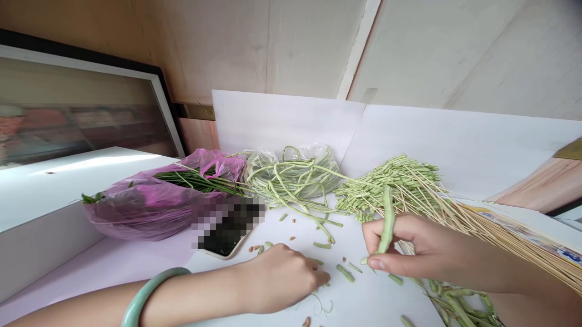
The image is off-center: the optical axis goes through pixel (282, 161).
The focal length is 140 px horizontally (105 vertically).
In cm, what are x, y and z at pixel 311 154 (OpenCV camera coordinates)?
(10.6, -3.2, 50.9)

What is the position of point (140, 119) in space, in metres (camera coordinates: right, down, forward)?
(-0.497, -0.198, 0.497)

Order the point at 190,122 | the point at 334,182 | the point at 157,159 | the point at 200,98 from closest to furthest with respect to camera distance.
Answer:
the point at 157,159 < the point at 334,182 < the point at 200,98 < the point at 190,122

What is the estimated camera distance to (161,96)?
49.7cm

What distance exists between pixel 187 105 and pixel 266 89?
0.378m

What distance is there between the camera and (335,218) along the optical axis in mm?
364

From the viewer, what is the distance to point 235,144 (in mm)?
591

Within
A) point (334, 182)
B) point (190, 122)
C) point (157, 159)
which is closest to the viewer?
point (157, 159)

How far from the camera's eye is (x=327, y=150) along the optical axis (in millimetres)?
491

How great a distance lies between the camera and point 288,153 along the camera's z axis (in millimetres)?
565

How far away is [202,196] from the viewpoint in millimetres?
290

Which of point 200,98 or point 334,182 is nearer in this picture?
point 334,182

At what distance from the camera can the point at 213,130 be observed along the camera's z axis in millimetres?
593

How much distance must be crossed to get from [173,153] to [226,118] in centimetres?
33.3

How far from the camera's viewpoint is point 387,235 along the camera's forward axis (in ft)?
0.445

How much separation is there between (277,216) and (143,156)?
0.403 meters

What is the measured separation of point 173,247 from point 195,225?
60 mm

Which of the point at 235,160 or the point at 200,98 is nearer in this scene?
the point at 235,160

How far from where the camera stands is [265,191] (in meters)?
0.392

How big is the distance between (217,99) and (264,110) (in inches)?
7.05

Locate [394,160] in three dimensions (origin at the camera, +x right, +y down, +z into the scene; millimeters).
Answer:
(312, -3, 392)

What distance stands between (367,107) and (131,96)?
74.1cm
